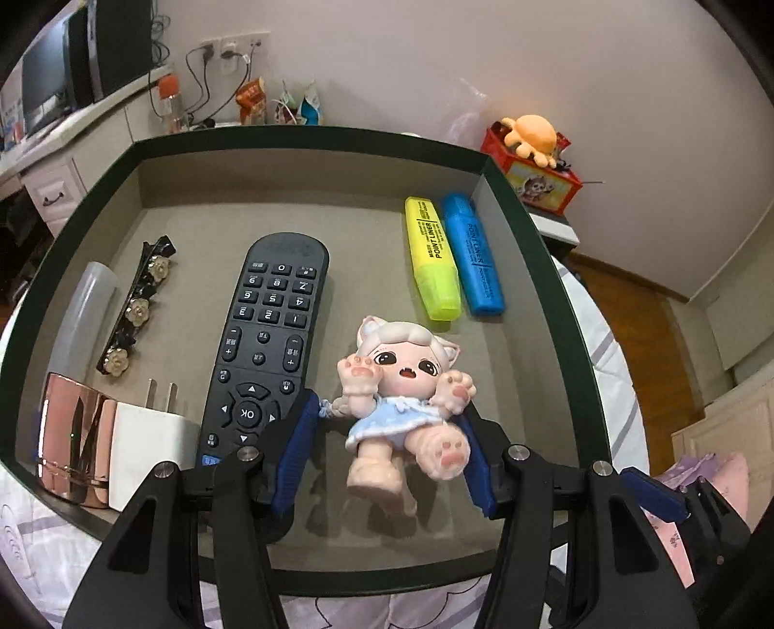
1. what is distance of the yellow highlighter at [434, 265] to the camera
(Unit: cm) A rough figure will do.
17 cm.
2. Estimate the true distance between the remote at [259, 372] and the yellow highlighter at [434, 265]. (Unit: cm) A rough figure will do.
11 cm.
3. Quick one: is the yellow highlighter at [434, 265] under 1.2 cm wide? (yes/no)
No.
